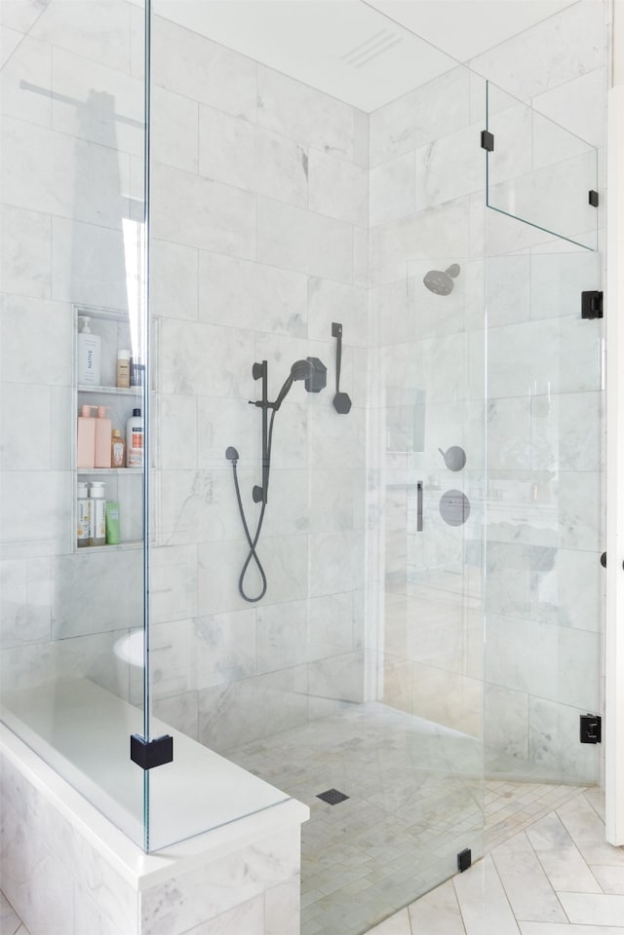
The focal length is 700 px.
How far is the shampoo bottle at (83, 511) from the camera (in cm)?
155.8
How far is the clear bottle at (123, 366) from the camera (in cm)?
136.7
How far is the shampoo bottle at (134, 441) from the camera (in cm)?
129.8
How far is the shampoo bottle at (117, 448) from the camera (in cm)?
139.1
